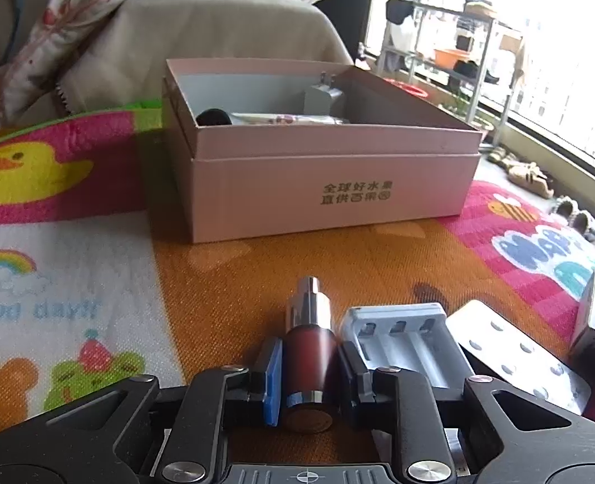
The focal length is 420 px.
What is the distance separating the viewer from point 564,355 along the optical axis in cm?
18.3

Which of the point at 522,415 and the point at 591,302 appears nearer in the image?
the point at 522,415

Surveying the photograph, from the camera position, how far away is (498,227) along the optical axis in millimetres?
286

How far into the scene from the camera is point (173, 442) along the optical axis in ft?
0.221

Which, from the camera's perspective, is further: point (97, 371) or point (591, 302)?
point (591, 302)

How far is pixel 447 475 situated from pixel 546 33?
8.707 ft

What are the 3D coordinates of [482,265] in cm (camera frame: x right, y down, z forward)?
(11.6, 1.5, 24.4)

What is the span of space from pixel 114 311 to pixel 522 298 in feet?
0.728

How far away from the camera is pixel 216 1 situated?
0.401 meters

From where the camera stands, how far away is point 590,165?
167.2cm

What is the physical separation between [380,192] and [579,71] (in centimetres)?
237.6

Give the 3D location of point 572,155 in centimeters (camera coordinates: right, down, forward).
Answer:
(140.5, -45.2, 176.8)

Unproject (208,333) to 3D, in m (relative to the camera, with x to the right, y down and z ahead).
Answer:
(-0.038, 0.039, 0.174)

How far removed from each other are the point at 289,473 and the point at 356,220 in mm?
206

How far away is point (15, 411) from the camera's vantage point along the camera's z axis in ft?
0.394

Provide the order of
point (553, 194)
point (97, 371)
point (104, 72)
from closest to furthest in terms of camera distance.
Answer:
point (97, 371), point (104, 72), point (553, 194)

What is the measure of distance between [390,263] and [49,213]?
212 millimetres

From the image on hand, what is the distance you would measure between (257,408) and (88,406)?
0.042m

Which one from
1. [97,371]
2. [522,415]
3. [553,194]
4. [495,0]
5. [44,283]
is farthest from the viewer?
[495,0]

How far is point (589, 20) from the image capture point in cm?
164.9

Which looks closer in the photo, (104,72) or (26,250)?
(26,250)

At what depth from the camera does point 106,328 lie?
0.166 meters

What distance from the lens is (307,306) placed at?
0.523 ft
